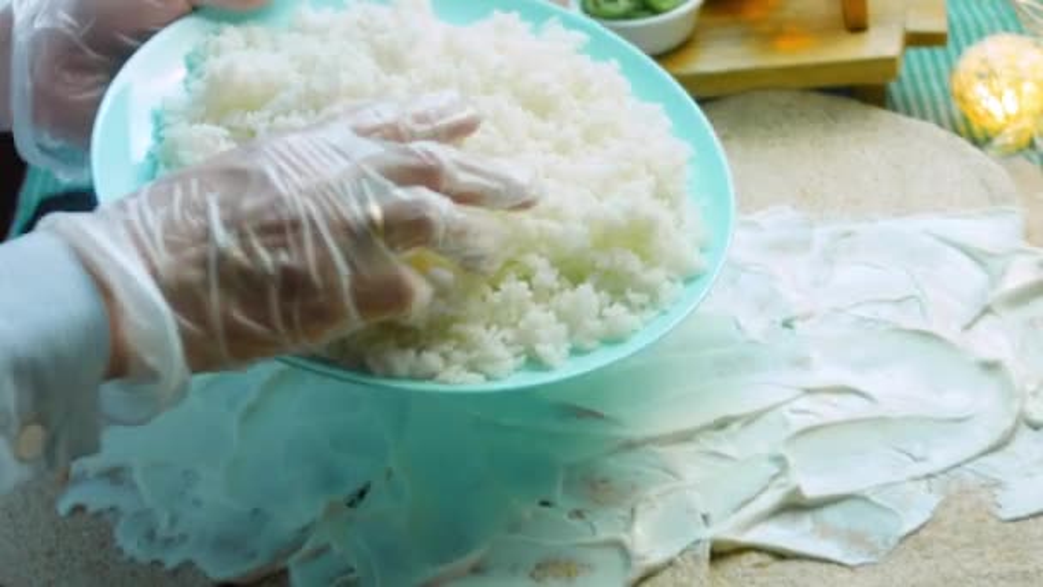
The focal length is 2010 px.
### What's the z-distance of the clear plastic glove at 290,239 from the camera?
The clear plastic glove at 290,239 appears at a camera distance of 0.797 m.

